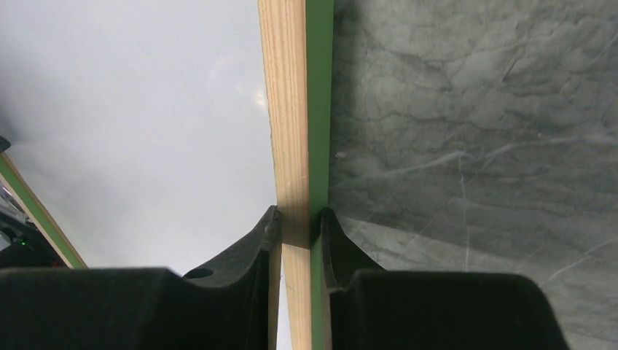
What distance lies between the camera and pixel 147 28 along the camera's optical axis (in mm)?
143

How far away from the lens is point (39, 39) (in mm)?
184

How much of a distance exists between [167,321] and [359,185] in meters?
0.111

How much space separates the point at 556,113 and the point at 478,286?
0.085m

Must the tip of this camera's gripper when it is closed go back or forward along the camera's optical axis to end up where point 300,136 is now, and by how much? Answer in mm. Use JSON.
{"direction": "back", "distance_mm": 38}

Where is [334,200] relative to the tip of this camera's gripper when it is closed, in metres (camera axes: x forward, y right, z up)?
(0.002, 0.015, 0.006)

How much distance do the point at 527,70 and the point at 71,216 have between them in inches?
15.80

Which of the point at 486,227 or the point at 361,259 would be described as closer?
the point at 361,259

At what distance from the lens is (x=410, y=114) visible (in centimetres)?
11.1

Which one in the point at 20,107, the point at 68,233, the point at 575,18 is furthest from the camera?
the point at 68,233

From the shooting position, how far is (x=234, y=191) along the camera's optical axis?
180mm

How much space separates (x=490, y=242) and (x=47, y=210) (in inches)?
16.65

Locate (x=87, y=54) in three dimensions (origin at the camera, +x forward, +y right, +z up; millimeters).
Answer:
(172, -125, 66)

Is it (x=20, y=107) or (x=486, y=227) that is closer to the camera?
(x=486, y=227)

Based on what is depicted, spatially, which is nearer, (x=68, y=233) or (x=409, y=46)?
(x=409, y=46)

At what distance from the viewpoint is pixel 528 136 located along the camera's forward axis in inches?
3.86

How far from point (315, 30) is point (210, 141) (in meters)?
0.093

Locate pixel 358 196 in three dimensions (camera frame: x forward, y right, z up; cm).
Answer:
(14.3, 2.0, -1.0)

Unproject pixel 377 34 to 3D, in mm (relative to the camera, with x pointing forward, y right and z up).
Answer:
(101, 20, 45)

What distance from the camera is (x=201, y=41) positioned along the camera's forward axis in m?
0.134

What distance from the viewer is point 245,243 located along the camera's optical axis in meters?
0.098

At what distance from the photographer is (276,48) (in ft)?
0.323

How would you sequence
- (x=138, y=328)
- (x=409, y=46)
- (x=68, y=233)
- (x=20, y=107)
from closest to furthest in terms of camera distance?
(x=138, y=328)
(x=409, y=46)
(x=20, y=107)
(x=68, y=233)

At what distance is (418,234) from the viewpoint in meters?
0.139

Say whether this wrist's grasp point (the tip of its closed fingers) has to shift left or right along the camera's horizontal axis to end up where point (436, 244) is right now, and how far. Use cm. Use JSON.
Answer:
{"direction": "right", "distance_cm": 5.9}

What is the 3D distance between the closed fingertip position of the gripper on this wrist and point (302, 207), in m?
0.022

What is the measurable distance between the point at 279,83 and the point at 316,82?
0.040ft
